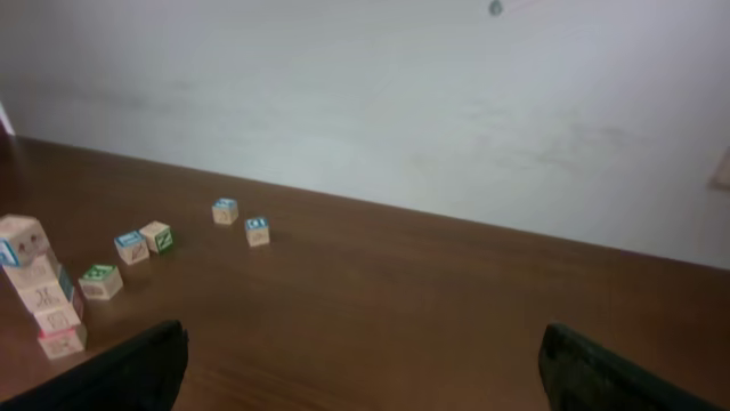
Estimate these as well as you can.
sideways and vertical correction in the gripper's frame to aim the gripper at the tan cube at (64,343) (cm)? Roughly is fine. left: 31 centimeters and down: 21 centimeters
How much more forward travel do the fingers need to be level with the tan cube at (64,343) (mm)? about 209 millimeters
